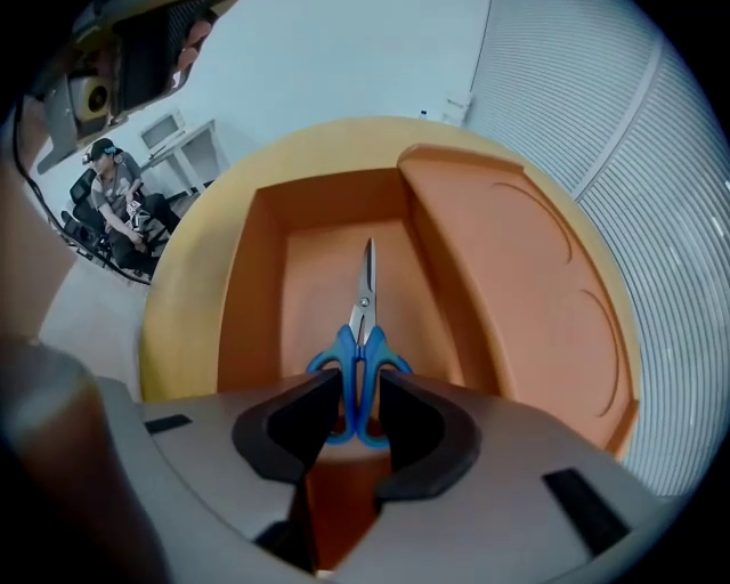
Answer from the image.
How much distance separates the camera from the spot at pixel column 509, row 310?
A. 128 millimetres
B. 245 millimetres
C. 67 millimetres
D. 35 millimetres
Answer: C
Which object, the spot at pixel column 479, row 186 or the spot at pixel column 390, row 139, has more distance to the camera?
A. the spot at pixel column 390, row 139
B. the spot at pixel column 479, row 186
Answer: A
For the open box at pixel column 253, row 286 and the spot at pixel column 274, row 142, which is farther from the camera?
A. the open box at pixel column 253, row 286
B. the spot at pixel column 274, row 142
Answer: B
The spot at pixel column 420, row 134: less than 700 millimetres from camera?
A. Yes
B. No
Answer: A
Checking: how far is the spot at pixel column 375, row 140 from my camera right now?
A. 549 millimetres
B. 294 millimetres
C. 157 millimetres
Answer: B
How far away from the viewer does the spot at pixel column 524, row 269 sit?
A. 40 millimetres
B. 75 millimetres
C. 144 millimetres
D. 273 millimetres
Answer: B
Tell me how far it is between the open box at pixel column 253, row 286 and the spot at pixel column 420, row 134.
A. 939 millimetres
B. 497 millimetres
C. 263 millimetres
D. 140 millimetres
Answer: B
Tell me the distance between the spot at pixel column 509, row 310 and the spot at pixel column 479, row 186.
A. 174 millimetres
B. 97 millimetres
Answer: B
